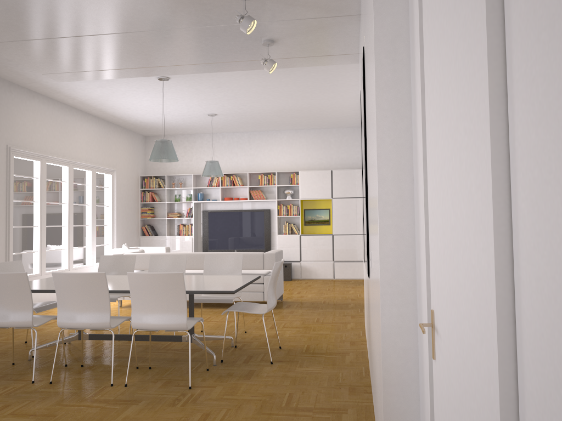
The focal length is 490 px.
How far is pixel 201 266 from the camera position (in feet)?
24.5

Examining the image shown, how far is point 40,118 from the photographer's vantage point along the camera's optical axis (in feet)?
26.5

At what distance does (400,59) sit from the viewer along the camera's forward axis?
2.26 meters

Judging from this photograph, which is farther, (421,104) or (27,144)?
(27,144)

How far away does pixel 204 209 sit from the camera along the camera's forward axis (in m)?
11.8

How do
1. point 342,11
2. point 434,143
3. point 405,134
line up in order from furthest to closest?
1. point 342,11
2. point 405,134
3. point 434,143

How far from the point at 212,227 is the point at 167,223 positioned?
3.59 feet

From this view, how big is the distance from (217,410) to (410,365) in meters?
1.74

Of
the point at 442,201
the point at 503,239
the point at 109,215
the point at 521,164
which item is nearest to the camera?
the point at 521,164

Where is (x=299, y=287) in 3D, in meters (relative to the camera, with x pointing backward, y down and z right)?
(-9.70, 1.74, 0.37)

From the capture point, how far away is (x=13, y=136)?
291 inches

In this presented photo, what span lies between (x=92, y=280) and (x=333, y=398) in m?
2.12

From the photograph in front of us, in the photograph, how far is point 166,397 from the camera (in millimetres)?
3674

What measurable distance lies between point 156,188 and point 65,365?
752 cm

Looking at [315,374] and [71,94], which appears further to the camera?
[71,94]

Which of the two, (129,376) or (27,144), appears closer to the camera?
(129,376)

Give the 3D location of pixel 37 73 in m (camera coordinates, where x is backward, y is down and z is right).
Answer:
(-7.00, -1.82, -3.50)

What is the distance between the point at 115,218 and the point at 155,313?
23.1ft

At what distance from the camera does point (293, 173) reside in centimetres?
1128

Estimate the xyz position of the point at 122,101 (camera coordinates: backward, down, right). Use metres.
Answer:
(-8.63, -1.76, -2.81)

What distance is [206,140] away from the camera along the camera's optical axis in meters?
11.9

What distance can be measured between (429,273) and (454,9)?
0.88 metres

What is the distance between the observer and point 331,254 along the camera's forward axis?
10974 mm
